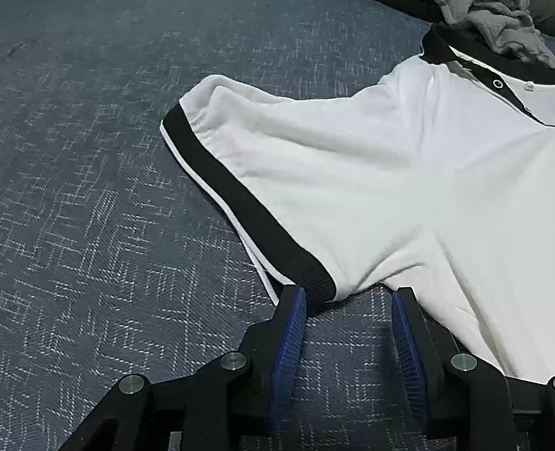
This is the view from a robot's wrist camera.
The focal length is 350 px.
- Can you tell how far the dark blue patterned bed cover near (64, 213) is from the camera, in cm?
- 16.7 cm
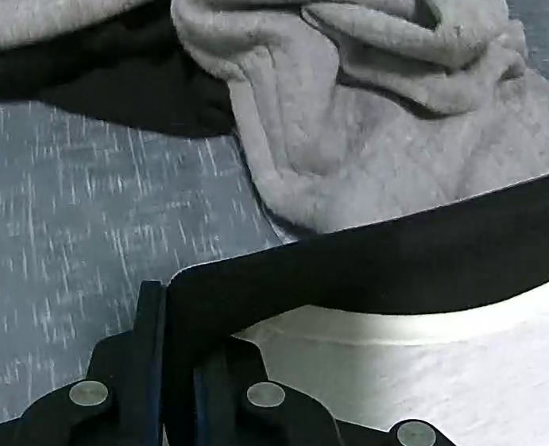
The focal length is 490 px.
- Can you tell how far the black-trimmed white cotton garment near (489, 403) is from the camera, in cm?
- 15.5 cm
